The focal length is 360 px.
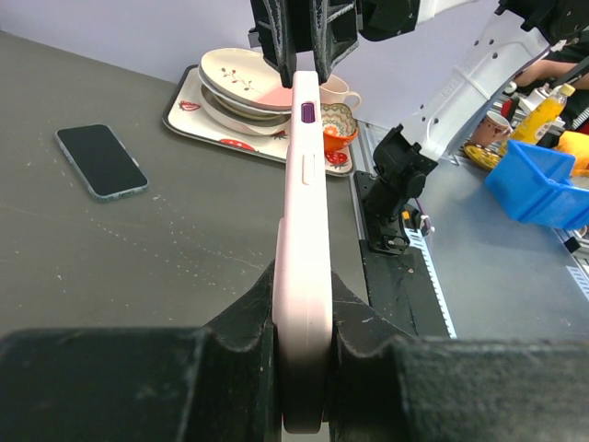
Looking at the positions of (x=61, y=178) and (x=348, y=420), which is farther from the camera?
(x=61, y=178)

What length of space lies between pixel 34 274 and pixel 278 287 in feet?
1.311

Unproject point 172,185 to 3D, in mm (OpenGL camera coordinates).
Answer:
(-185, 53, -524)

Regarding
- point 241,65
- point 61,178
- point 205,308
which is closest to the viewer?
point 205,308

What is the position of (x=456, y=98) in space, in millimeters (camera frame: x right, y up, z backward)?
(210, 164, -475)

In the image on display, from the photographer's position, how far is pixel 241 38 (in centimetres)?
72.7

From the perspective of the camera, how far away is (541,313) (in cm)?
59.6

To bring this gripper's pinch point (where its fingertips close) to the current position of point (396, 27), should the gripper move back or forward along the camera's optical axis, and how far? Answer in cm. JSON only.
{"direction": "forward", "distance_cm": 17.3}

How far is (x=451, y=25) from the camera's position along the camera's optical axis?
0.732 meters

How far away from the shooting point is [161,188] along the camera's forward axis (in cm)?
51.2

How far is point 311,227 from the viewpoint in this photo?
0.092 meters

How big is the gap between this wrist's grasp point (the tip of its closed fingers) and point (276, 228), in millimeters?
387

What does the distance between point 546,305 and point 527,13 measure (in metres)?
0.466

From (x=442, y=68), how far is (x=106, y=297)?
2.597 ft

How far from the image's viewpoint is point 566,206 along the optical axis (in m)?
0.754

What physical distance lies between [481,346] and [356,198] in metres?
0.621

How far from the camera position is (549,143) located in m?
1.346

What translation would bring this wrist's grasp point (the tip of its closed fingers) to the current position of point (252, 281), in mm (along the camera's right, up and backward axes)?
(-60, -57, -308)

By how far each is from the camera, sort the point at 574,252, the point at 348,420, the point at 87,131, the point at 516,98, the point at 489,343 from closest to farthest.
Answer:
the point at 489,343 < the point at 348,420 < the point at 87,131 < the point at 574,252 < the point at 516,98

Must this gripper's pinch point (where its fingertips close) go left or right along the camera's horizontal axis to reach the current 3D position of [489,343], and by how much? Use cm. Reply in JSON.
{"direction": "right", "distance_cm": 1.7}

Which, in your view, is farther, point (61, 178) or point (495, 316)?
point (495, 316)

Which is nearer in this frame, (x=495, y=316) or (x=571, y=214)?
(x=495, y=316)

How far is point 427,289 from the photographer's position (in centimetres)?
54.4

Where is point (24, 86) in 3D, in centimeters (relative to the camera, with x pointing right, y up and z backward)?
(-43.6, 21.5, -56.4)

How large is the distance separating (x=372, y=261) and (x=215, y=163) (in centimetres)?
29.6

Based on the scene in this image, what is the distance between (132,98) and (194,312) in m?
0.433

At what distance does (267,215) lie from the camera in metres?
0.548
